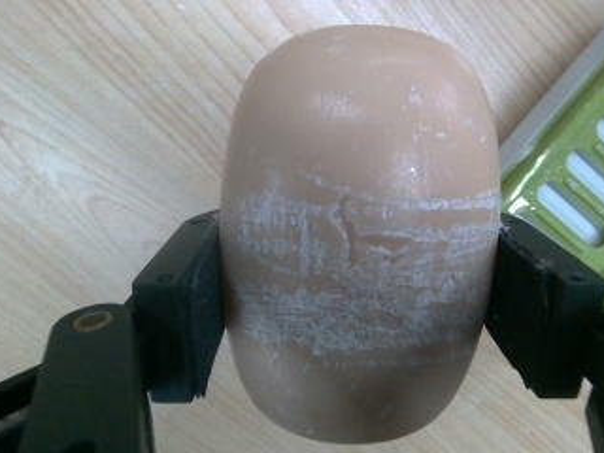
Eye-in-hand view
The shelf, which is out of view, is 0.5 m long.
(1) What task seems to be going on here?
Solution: A gripper seems to be picking up or moving a bar of soap.
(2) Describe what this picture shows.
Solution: Two black gripper fingers hold a tan, rounded bar of soap above a light wood-grain surface, with a green slotted dish partly visible at the right.
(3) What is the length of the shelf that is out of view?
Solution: 0.5 m
(4) For this image, determine the depth of the spot at pixel column 182, row 123. (Unit: mm)
Solution: 174
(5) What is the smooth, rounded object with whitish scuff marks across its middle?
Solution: It looks like a bar of soap.
